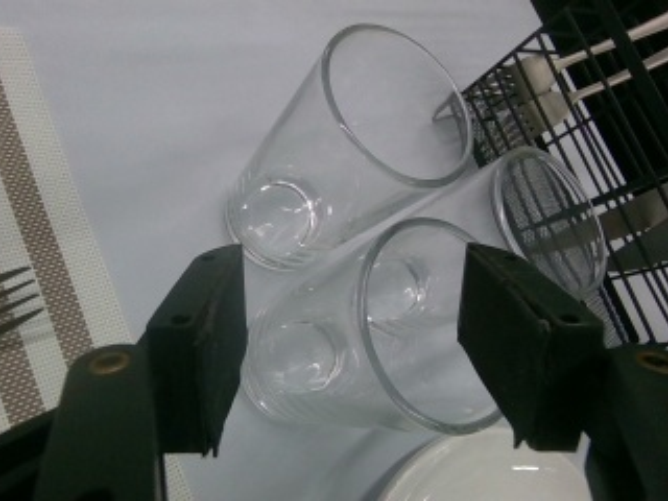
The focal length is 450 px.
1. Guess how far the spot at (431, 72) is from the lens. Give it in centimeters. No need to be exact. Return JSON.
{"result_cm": 17}
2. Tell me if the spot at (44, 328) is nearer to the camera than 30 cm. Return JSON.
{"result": true}
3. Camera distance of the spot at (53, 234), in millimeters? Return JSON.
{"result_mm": 183}
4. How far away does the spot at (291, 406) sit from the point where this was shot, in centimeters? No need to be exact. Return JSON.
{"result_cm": 19}
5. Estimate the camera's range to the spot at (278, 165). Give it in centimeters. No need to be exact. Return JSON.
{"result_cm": 18}
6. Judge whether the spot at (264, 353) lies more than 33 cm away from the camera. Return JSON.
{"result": false}
